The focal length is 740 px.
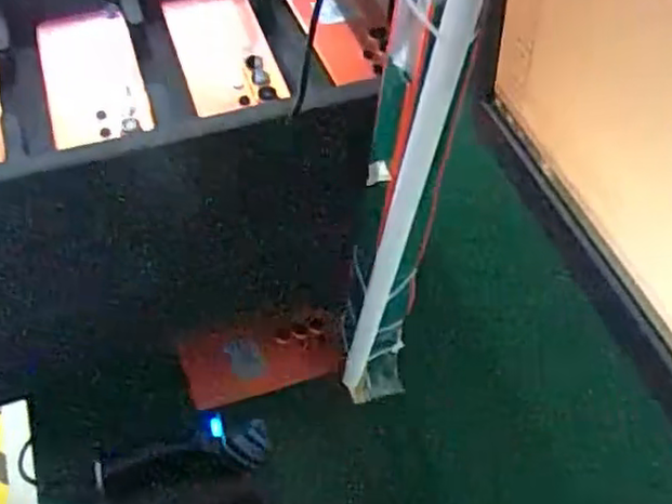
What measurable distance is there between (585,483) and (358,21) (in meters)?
0.456

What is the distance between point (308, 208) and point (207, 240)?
0.323 feet

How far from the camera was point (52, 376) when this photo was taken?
2.194ft

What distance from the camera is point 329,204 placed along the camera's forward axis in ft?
2.208

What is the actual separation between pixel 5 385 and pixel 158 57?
34.5 centimetres

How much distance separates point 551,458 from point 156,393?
364 millimetres

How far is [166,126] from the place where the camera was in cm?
57.2

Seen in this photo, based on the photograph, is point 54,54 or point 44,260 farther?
point 54,54

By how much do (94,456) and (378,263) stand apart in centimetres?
33.7

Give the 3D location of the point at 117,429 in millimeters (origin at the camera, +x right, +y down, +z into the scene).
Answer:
(-213, 173, 714)

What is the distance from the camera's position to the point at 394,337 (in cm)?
79.3

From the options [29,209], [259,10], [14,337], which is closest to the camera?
[29,209]

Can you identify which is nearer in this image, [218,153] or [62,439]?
[218,153]

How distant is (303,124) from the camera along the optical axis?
59.4 centimetres

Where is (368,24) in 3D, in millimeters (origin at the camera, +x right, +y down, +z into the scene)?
(30, -216, 694)

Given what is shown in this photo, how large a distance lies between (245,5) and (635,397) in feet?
1.602

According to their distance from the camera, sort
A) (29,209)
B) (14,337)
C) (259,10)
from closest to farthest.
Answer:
(29,209)
(14,337)
(259,10)

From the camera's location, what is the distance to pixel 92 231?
1.935ft

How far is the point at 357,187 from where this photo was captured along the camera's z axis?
0.659m

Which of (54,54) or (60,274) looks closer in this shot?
(60,274)

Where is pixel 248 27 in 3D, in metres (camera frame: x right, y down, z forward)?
(-0.082, -0.210, 0.677)

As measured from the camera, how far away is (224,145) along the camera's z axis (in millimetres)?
590

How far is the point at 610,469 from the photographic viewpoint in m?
0.624
